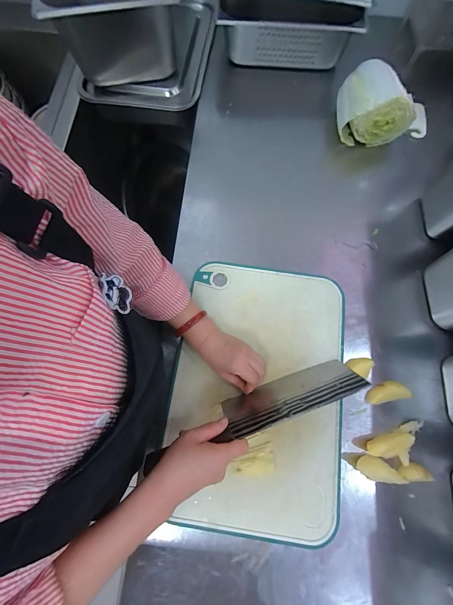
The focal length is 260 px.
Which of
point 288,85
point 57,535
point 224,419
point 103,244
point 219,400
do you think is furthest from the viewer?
point 288,85

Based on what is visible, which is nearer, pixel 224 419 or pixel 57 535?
pixel 57 535

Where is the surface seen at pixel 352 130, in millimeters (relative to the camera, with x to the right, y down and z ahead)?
(261, -357, 533)

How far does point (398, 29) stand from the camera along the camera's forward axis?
1.983ft

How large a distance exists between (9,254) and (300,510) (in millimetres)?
457

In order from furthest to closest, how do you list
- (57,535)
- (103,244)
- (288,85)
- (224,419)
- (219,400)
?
(288,85) → (219,400) → (224,419) → (103,244) → (57,535)

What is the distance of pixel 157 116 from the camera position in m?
0.582

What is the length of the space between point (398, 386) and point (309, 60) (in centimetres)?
72.2

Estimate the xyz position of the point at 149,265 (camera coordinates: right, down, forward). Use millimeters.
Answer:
(-98, -48, 326)

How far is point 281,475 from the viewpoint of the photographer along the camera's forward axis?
0.380m

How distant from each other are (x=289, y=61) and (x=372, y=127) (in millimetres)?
268

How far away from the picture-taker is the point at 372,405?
0.411m

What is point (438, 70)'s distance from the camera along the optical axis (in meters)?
0.630

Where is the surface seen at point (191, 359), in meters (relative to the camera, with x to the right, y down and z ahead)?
(-0.058, 0.095, 0.428)

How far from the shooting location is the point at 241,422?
1.132ft

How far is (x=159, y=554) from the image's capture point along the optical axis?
14.30 inches

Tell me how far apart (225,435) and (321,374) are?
6.68 inches

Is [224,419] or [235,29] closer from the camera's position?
[224,419]

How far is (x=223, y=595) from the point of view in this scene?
350mm

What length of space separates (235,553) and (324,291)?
0.420 metres

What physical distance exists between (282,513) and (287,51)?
0.893 meters

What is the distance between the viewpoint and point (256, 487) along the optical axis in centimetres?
37.5

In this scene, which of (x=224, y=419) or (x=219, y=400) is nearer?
(x=224, y=419)
